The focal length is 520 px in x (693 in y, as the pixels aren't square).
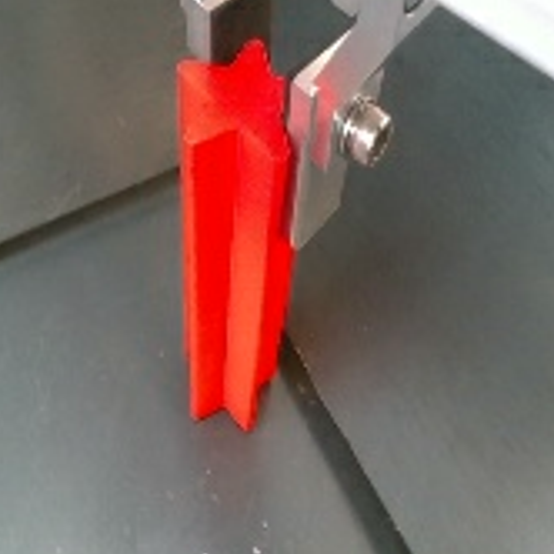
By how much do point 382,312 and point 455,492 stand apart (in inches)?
1.97

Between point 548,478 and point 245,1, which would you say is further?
point 548,478

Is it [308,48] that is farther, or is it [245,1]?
[308,48]

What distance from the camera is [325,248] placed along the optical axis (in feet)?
0.669

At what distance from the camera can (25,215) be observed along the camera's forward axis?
216 mm

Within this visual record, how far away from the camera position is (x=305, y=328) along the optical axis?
0.203 meters

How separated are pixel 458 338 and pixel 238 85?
0.095m

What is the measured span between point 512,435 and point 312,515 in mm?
68

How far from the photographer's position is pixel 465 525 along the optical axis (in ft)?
0.541

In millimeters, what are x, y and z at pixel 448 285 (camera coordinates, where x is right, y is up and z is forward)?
(57, -2, 179)

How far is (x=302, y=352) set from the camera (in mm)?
202

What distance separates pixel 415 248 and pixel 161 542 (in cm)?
11.5

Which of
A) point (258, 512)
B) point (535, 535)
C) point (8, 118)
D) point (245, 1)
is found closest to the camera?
point (245, 1)

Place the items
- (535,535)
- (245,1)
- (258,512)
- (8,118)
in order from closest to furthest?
(245,1)
(535,535)
(258,512)
(8,118)

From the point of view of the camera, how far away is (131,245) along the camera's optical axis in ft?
0.759

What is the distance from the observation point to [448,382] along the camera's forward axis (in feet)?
0.570

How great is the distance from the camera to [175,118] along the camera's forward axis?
0.800 feet

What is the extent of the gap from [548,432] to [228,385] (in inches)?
4.04

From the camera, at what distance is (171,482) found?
0.600 ft

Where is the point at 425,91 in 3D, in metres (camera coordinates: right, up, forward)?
(0.053, 0.050, 0.194)

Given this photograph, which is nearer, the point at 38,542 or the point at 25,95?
the point at 38,542

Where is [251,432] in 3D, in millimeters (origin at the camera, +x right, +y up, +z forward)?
(-10, -44, 196)
